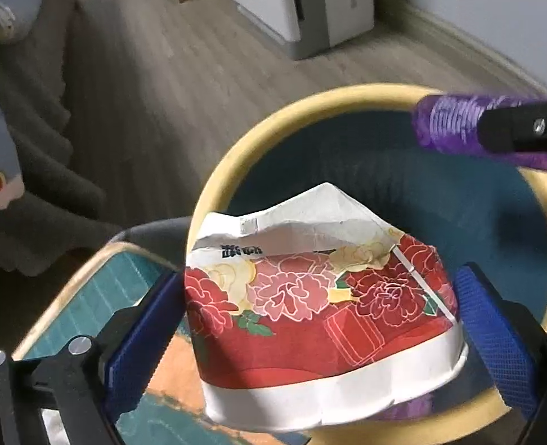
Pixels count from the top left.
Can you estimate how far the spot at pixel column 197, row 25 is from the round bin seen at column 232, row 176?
Approximately 35.3 inches.
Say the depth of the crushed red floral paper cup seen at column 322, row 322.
Approximately 4.1 inches.
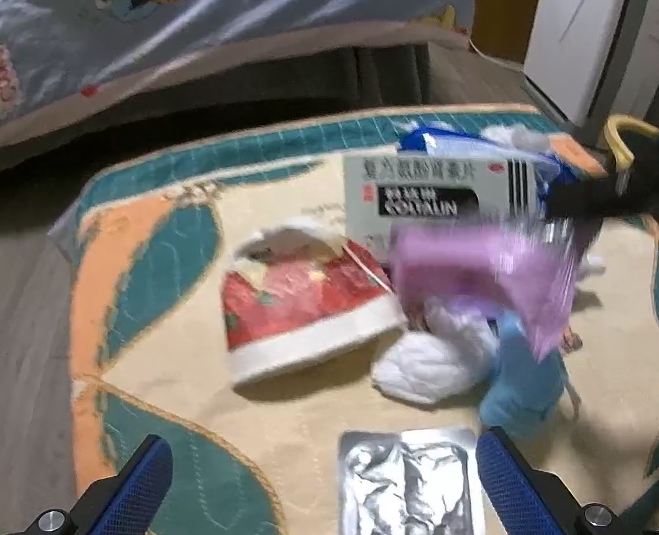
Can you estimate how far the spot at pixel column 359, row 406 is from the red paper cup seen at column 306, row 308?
Approximately 2.3 inches.
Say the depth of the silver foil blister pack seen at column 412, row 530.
Approximately 5.4 inches.
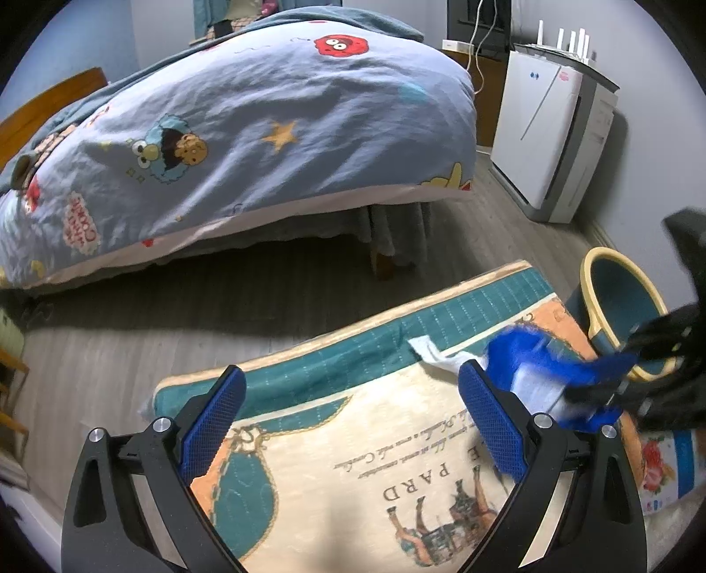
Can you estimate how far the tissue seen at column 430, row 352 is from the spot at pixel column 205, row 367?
Approximately 18.4 inches.
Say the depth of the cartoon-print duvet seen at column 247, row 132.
Approximately 12.5 inches.
